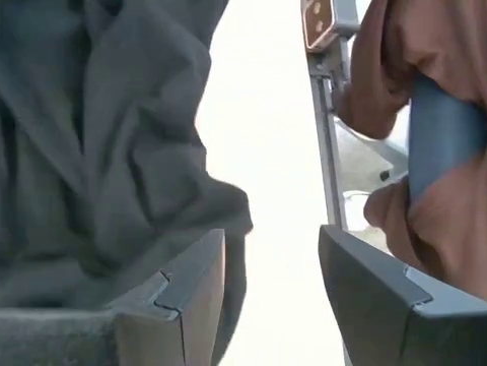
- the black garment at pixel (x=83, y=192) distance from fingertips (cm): 16.4
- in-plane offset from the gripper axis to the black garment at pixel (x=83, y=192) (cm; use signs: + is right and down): (-11.9, 2.5)
